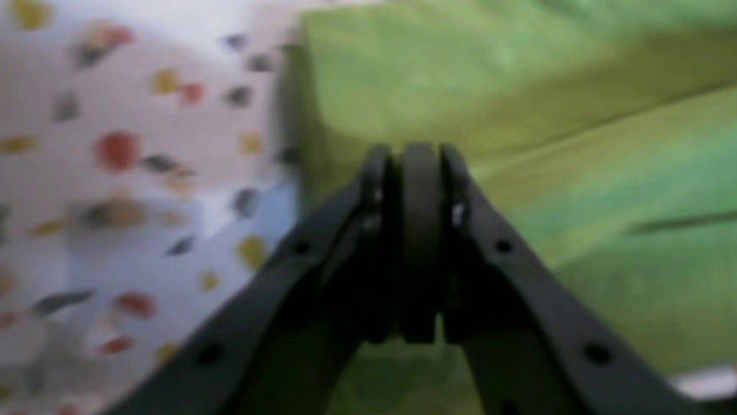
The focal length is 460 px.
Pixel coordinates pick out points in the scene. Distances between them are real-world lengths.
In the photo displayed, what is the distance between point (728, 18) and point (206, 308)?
23.7 cm

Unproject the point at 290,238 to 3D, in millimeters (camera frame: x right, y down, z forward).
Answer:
(-15, 6, 93)

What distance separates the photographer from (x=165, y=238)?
0.182m

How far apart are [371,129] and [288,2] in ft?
0.174

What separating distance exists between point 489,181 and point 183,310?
0.424 ft

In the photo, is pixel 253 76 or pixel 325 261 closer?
pixel 325 261

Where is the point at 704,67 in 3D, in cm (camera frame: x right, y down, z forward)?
(13.5, -5.6, 17.4)

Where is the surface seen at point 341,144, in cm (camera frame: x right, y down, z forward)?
(-0.9, -2.2, 16.5)

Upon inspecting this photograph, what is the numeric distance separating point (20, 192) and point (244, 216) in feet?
0.248

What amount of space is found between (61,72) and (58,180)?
0.122 feet

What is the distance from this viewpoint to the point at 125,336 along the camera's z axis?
7.44 inches

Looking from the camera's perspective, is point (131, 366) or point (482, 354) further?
point (131, 366)

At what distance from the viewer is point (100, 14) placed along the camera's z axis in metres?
0.161

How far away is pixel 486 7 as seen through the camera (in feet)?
0.536

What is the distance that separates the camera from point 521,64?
16.6 cm

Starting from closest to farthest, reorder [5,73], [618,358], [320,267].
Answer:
[618,358], [320,267], [5,73]

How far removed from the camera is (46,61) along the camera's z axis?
163 millimetres

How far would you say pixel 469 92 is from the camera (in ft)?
0.547

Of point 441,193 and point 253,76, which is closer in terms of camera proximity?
point 441,193

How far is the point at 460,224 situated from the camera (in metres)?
0.094

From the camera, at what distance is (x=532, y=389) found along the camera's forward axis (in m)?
0.069

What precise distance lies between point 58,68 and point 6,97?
2.0cm

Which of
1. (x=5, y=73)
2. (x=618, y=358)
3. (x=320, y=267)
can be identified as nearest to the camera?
(x=618, y=358)
